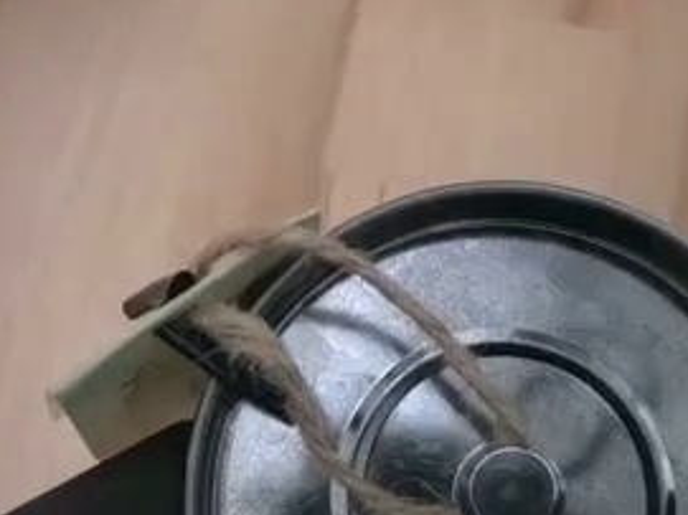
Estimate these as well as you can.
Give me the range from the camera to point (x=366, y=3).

About 29.1 centimetres.

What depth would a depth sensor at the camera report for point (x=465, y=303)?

About 9.7 centimetres.

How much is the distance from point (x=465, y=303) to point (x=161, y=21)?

About 23.2 centimetres.

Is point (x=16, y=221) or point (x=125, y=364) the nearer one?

Point (x=125, y=364).

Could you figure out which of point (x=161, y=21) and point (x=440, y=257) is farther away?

Point (x=161, y=21).

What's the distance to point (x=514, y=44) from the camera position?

About 27.9 centimetres.

